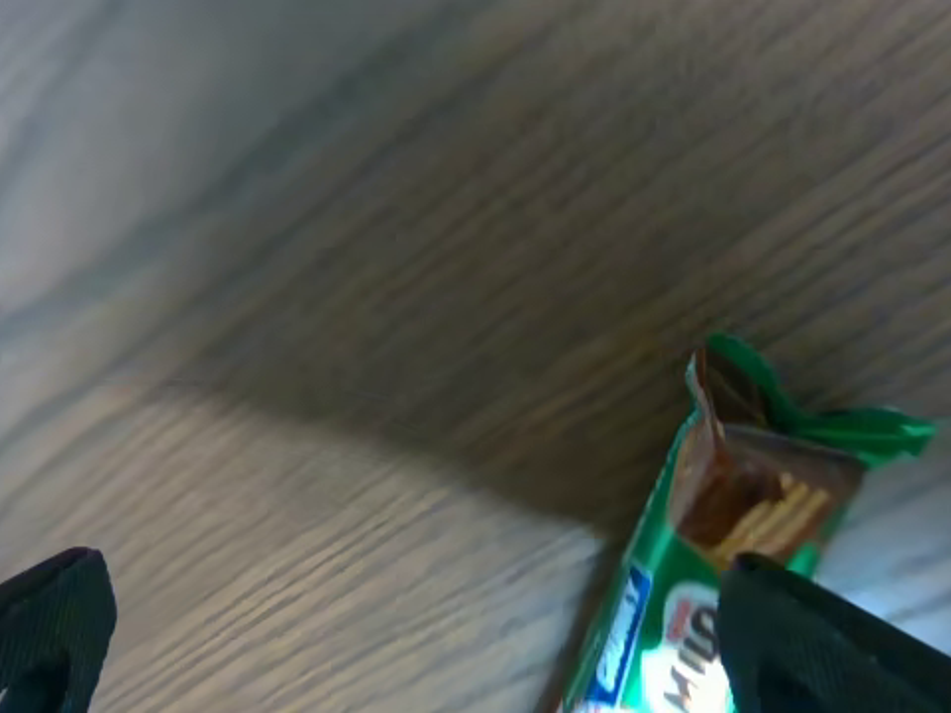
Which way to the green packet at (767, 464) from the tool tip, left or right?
right
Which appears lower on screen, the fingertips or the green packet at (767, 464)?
the fingertips
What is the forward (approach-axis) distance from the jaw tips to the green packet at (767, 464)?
approximately 0.7 inches
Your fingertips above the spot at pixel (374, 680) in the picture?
yes
